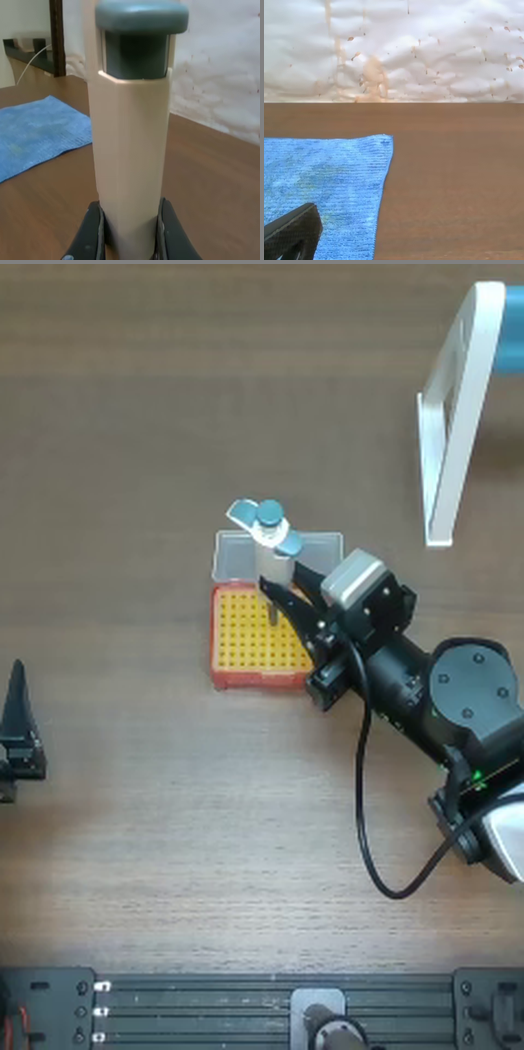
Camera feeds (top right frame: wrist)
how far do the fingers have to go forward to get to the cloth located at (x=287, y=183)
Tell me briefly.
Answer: Around 7.5 inches to go.
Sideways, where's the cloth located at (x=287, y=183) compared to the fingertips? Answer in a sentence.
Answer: My estimate is 8.7 inches to the left.
